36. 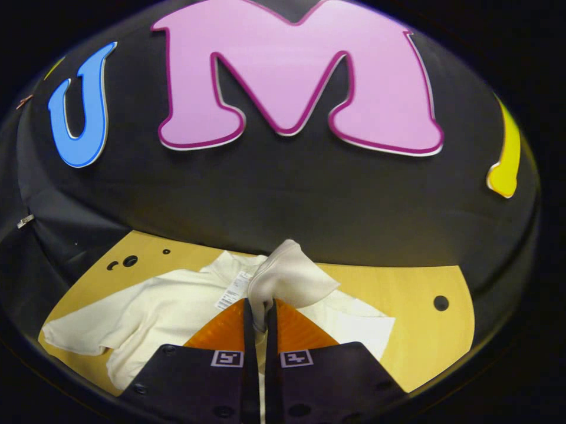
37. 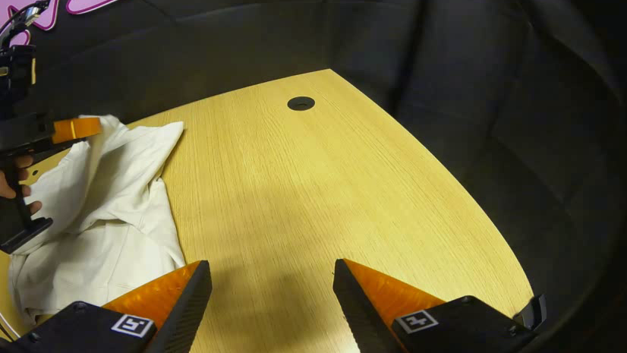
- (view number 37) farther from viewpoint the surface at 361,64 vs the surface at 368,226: the surface at 361,64
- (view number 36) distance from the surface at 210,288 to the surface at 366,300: 13.3 in
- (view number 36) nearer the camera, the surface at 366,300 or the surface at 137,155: the surface at 137,155
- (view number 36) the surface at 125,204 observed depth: 13.6 in
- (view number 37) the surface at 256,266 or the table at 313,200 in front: the surface at 256,266
